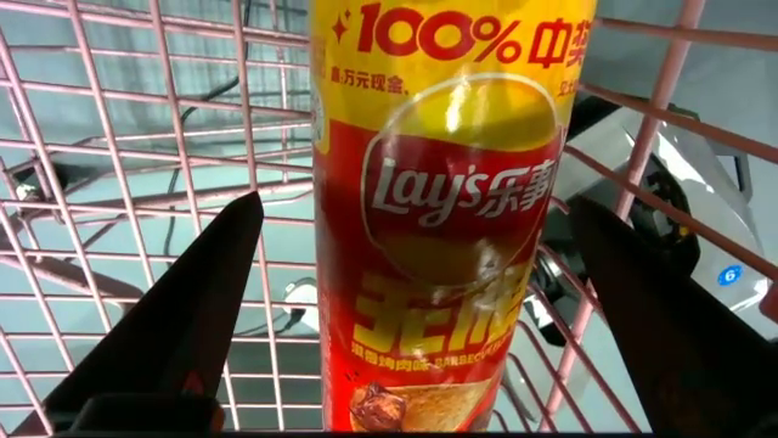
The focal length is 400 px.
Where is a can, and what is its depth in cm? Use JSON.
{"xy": [444, 77], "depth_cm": 7.6}
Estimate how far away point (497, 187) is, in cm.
8.8
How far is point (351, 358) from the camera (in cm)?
11.7
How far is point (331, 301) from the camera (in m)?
0.11
